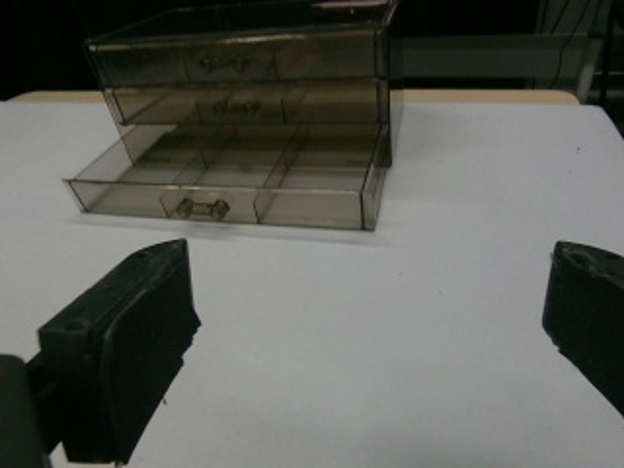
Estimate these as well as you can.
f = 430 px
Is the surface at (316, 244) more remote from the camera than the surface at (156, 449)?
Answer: yes
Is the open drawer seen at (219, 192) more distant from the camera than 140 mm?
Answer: yes
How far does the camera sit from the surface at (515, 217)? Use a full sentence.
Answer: The distance from the camera to the surface at (515, 217) is 262 mm.
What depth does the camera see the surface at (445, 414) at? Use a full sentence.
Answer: The surface at (445, 414) appears at a camera distance of 170 mm.
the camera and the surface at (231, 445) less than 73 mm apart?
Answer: no
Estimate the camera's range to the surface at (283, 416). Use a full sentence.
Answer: The surface at (283, 416) lies at roughly 180 mm from the camera.
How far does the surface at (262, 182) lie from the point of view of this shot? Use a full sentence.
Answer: The surface at (262, 182) appears at a camera distance of 334 mm.
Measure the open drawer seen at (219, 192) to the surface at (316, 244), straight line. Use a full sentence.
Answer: The estimated distance from the surface at (316, 244) to the open drawer seen at (219, 192) is 74 mm.
